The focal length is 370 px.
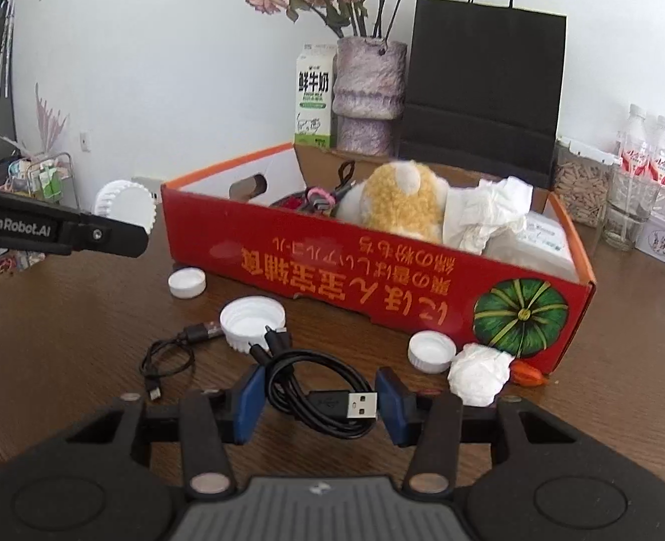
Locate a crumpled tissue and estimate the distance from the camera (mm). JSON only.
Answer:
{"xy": [479, 374], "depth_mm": 190}

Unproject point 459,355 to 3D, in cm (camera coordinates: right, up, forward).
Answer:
(7.4, -4.9, 20.5)

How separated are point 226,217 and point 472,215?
17.2cm

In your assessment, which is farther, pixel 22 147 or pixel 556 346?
pixel 22 147

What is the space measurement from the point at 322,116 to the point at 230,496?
2.330 ft

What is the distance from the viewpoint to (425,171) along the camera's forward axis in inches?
9.88

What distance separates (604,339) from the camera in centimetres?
24.8

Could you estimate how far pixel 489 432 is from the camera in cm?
8.4

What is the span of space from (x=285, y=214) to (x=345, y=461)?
6.12 inches

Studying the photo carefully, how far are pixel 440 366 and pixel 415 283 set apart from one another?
0.173 feet

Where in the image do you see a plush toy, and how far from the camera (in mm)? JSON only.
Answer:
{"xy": [401, 202], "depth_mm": 244}

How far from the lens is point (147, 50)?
921mm

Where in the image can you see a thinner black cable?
(171, 358)

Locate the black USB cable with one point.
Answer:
(321, 393)

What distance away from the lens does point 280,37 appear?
73.1cm

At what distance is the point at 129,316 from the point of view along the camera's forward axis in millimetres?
248

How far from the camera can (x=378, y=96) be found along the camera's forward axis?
58.9 cm

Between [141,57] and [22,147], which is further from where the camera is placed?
[22,147]

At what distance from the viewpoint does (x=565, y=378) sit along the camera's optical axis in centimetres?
21.2

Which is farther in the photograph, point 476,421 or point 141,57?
point 141,57

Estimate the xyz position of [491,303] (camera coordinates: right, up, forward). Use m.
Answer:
(0.095, -0.019, 0.209)
